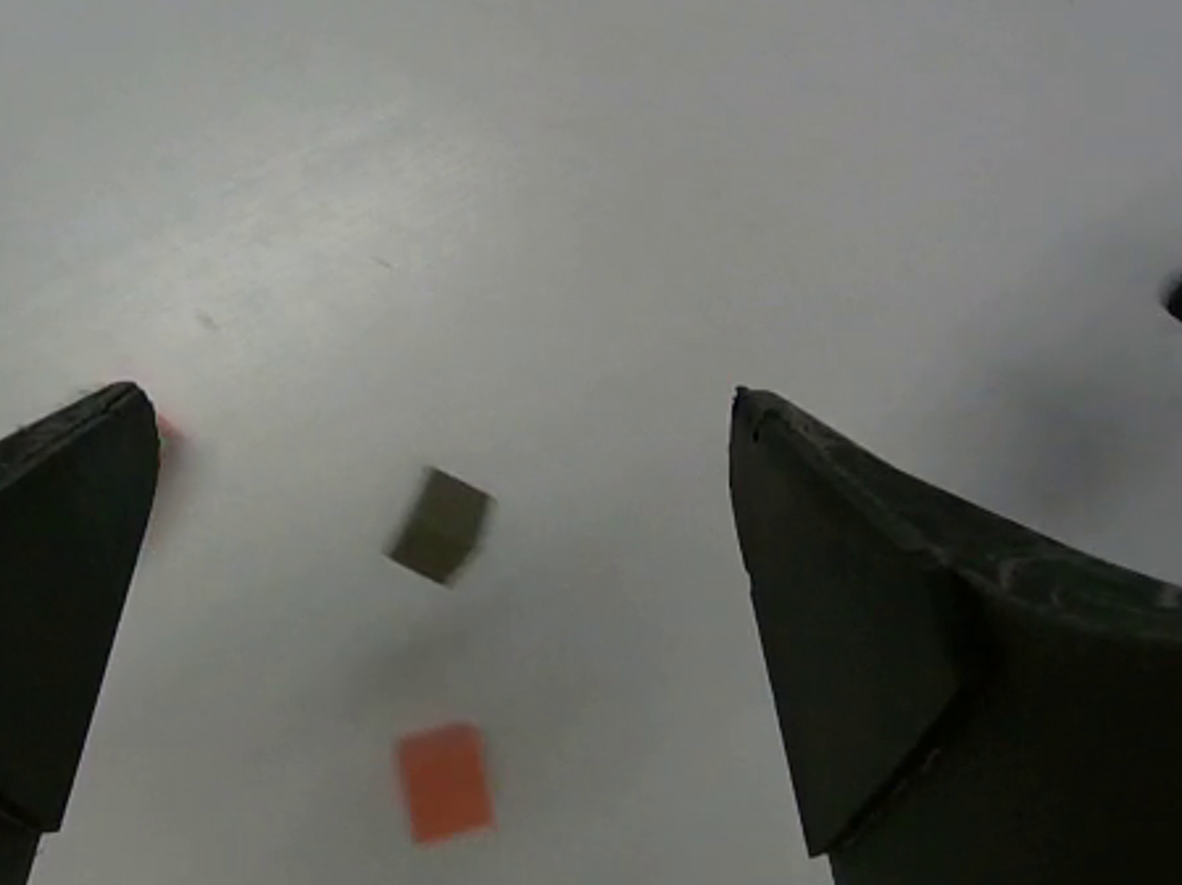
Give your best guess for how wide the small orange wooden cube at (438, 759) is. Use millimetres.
29 mm

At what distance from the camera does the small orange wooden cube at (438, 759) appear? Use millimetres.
372 mm

